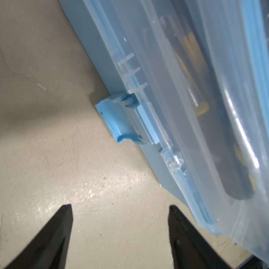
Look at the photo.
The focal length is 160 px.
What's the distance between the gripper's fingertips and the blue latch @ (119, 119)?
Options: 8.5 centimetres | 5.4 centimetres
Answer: 8.5 centimetres
